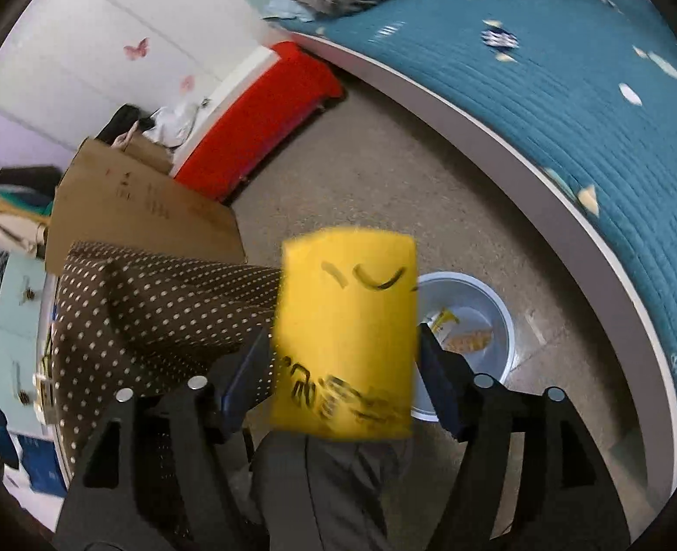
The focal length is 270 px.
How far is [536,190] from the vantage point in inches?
10.07

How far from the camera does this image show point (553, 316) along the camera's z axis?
1.525ft

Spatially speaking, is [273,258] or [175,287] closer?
[175,287]

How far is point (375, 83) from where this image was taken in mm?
553

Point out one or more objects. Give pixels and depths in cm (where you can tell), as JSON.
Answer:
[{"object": "yellow packet", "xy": [346, 336], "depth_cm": 10.7}, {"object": "grey trouser leg", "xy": [331, 493]}, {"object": "white bin", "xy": [492, 306], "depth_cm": 38.2}]

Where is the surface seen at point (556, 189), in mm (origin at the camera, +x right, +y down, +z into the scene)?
(244, -92, 214)

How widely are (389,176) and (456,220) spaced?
272mm

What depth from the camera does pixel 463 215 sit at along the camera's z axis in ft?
2.143

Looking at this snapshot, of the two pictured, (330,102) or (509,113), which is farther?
(330,102)

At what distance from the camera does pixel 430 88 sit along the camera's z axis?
33.9cm

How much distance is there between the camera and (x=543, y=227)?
0.293 m

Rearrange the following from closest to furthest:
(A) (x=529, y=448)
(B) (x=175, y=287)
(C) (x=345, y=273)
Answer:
(A) (x=529, y=448), (C) (x=345, y=273), (B) (x=175, y=287)

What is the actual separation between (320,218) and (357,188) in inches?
6.57

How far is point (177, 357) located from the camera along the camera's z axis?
0.210 m

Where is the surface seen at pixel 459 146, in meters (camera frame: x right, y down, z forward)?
(0.217, -0.228, 0.405)

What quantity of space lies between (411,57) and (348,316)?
1.641 ft

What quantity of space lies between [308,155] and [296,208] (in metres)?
0.254

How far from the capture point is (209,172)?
1018 mm
